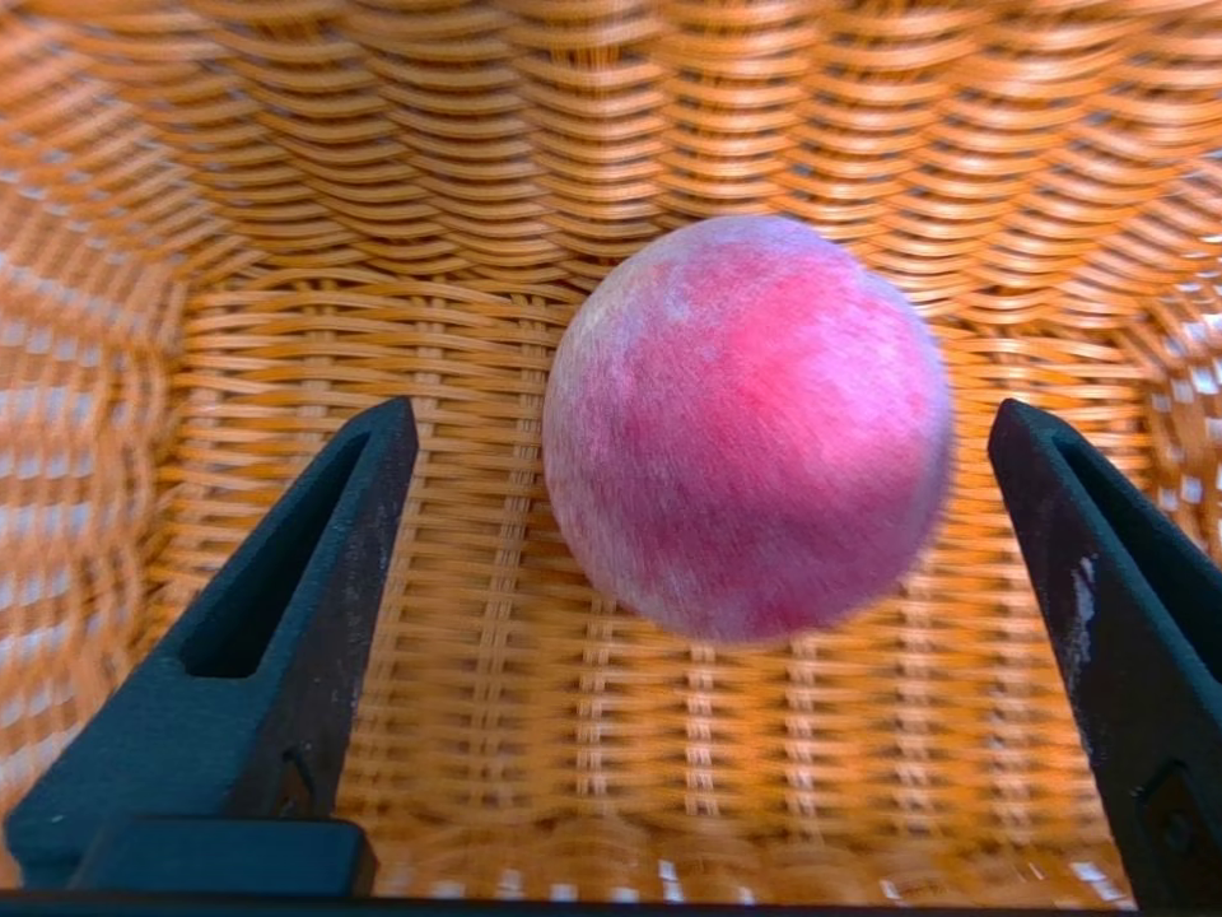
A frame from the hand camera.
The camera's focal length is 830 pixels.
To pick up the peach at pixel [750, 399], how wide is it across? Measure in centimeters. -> 6.4 centimeters
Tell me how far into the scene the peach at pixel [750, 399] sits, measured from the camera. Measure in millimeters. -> 118 millimeters
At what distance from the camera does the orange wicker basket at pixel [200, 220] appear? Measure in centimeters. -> 17.3 centimeters
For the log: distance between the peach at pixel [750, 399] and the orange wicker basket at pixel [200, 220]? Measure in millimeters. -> 129 millimeters
